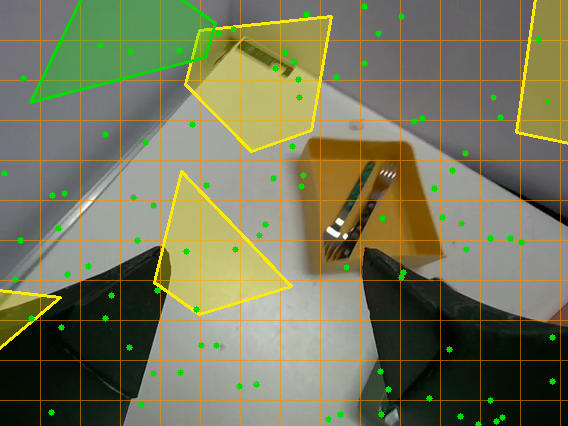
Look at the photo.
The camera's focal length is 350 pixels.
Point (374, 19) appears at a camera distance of 53 centimeters.
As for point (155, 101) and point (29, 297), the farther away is point (155, 101).
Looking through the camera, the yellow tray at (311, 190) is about 51 centimeters away.
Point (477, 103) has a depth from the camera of 56 centimeters.
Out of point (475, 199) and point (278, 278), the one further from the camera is point (475, 199).
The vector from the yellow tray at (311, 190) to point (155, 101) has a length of 29 centimeters.
